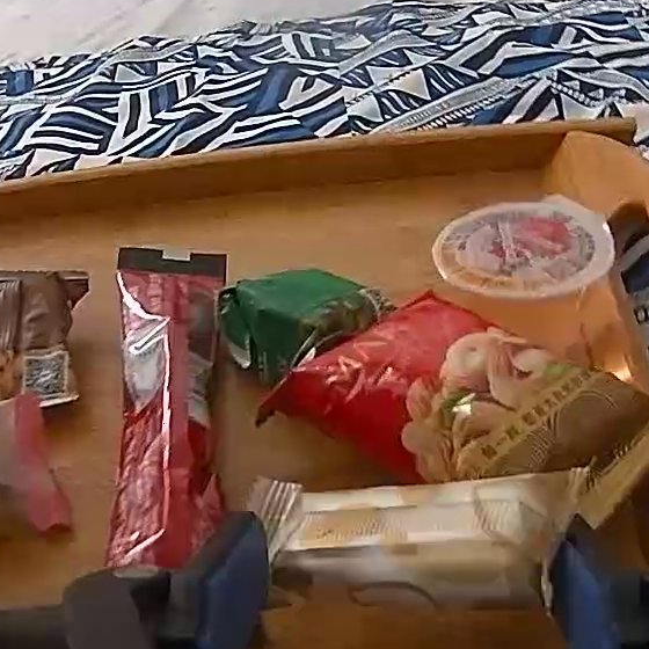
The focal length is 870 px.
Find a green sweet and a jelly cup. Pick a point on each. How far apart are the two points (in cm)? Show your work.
Green sweet: at (303, 315), depth ≈ 23.0 cm
Jelly cup: at (523, 257), depth ≈ 22.4 cm
Difference across the image ≈ 6.0 cm
Depth difference = 23.0 - 22.4 = 0.6 cm
Total distance = √(difference across the image² + depth difference²) = √(6.0² + 0.6²) = 6.0 cm
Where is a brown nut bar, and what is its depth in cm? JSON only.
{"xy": [1, 327], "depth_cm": 25.4}
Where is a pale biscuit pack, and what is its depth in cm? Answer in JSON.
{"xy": [430, 530], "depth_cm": 13.0}
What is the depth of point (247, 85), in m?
0.477
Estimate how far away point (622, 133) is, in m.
0.335
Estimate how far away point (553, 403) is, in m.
0.182
